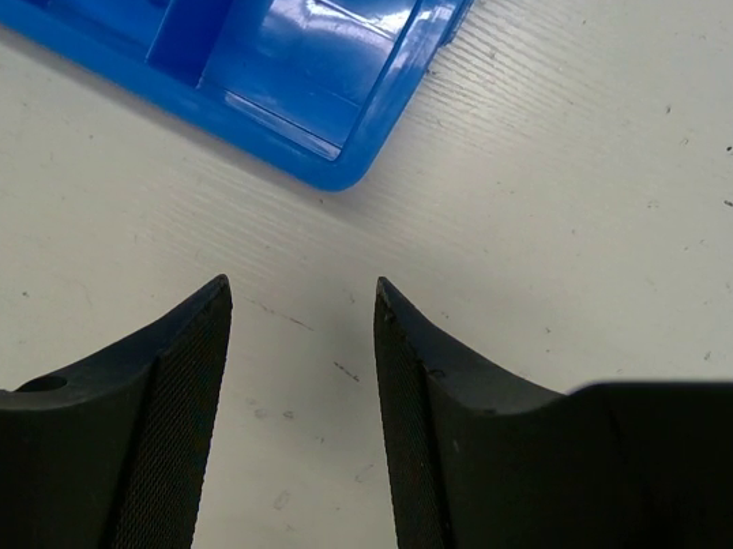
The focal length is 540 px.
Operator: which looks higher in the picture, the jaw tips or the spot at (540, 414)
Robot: the jaw tips
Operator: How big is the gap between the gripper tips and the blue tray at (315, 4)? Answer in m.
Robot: 0.15
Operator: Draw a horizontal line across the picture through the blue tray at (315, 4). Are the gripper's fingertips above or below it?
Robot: below
